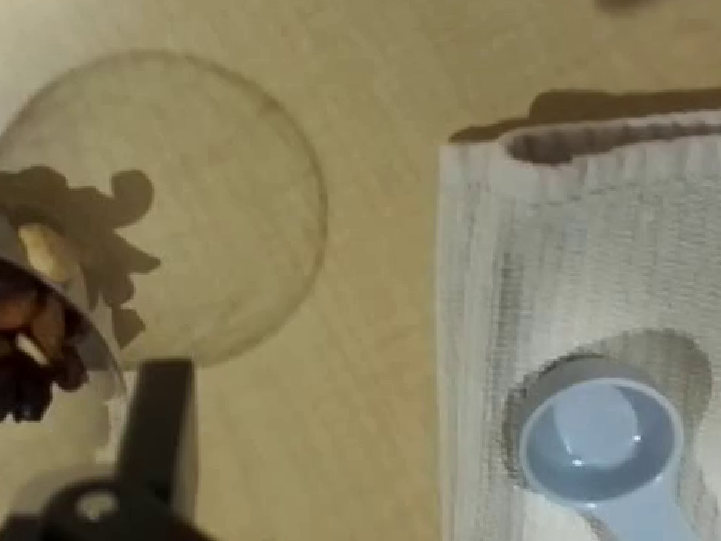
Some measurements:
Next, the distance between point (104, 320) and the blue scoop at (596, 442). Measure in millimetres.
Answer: 141 millimetres
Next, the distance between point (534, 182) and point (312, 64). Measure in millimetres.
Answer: 64 millimetres
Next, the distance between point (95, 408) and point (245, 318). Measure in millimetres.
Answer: 54 millimetres
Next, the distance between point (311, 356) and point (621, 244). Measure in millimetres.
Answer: 91 millimetres
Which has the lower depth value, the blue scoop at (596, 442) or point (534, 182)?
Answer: point (534, 182)
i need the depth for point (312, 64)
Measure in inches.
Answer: 10.9 inches
